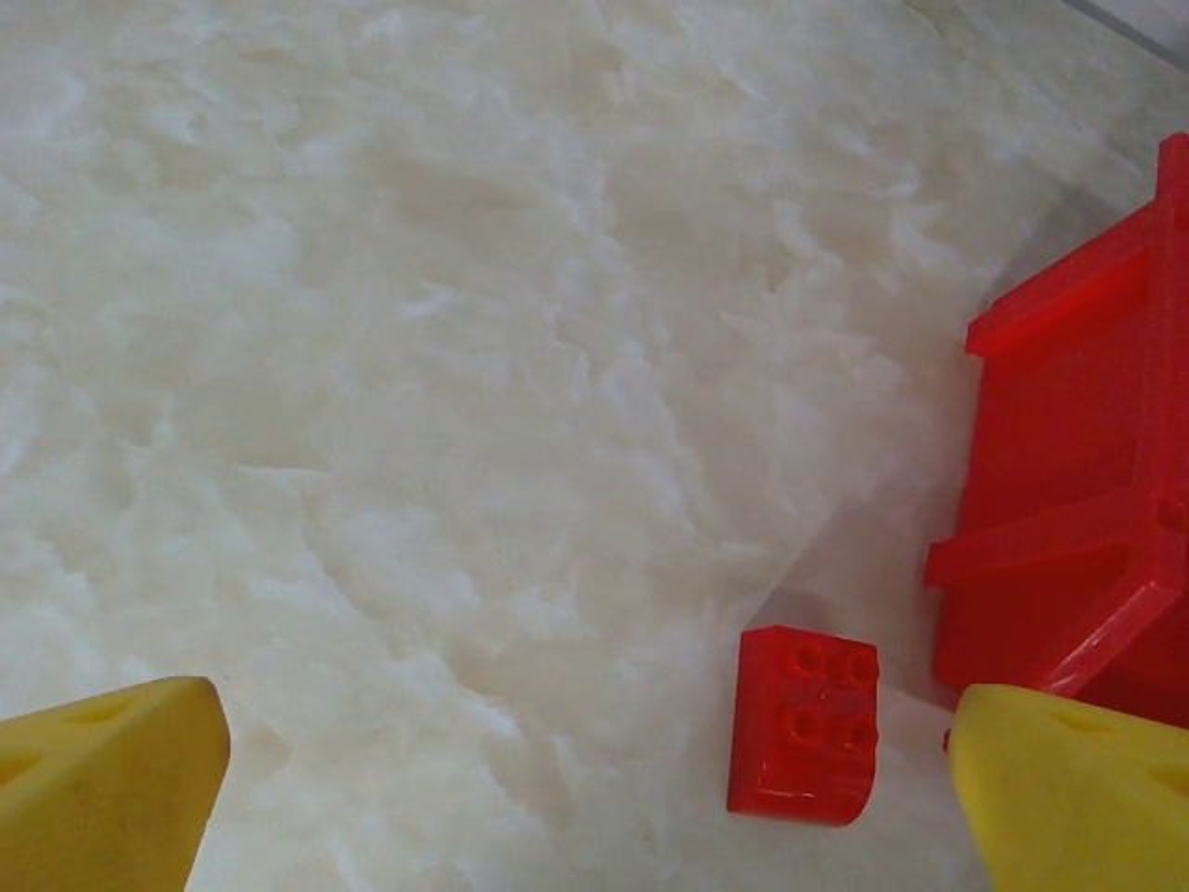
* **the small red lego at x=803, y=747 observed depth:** 18 centimeters
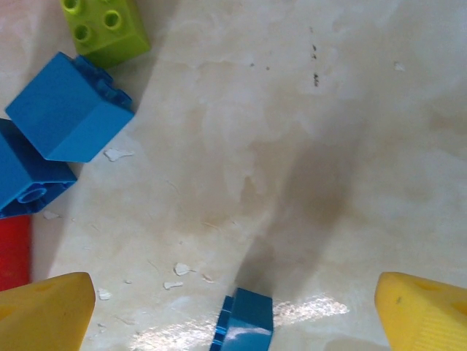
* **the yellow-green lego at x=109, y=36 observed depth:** 14 centimeters
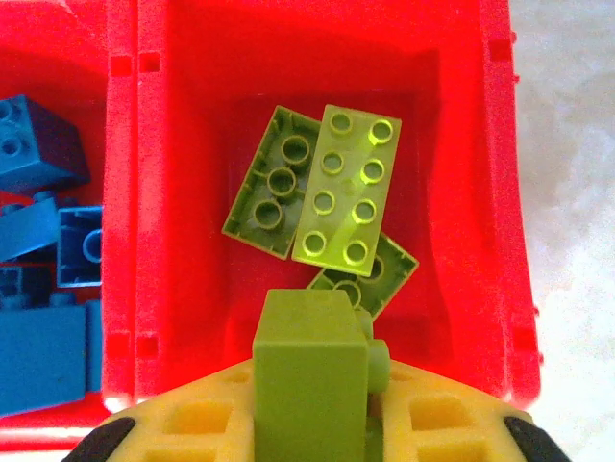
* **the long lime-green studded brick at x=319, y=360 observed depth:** 6 centimeters
